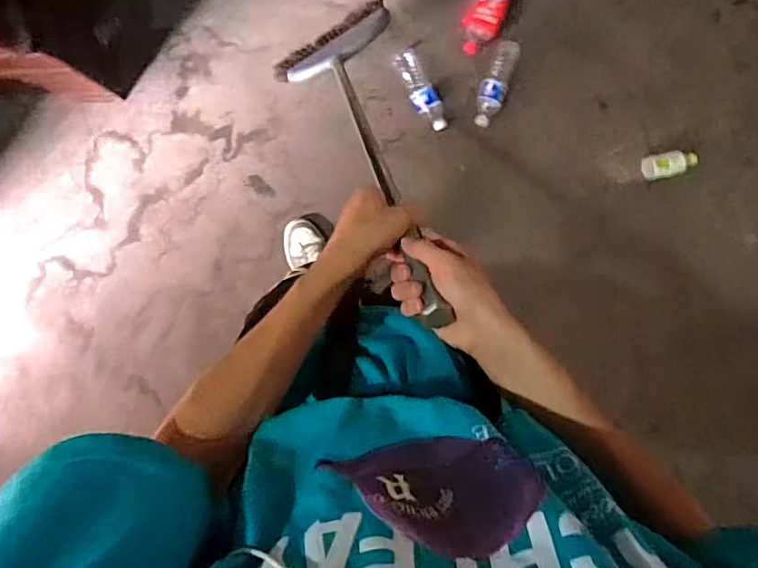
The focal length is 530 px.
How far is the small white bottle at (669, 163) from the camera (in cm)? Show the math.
Endpoints: (640, 170), (699, 159)
True size: about 16.1 cm
Apparent size = sqrt((699 - 640)^2 + (170 - 159)^2) = 60 px
Distance = focal length * true size / apparent size = 530 * 16.1 / 60 = 142.2 cm
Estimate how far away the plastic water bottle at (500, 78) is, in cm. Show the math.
Endpoints: (508, 39), (481, 127)
True size: about 23.9 cm
Apparent size = sqrt((508 - 481)^2 + (127 - 39)^2) = 92 px
Distance = focal length * true size / apparent size = 530 * 23.9 / 92 = 137.7 cm
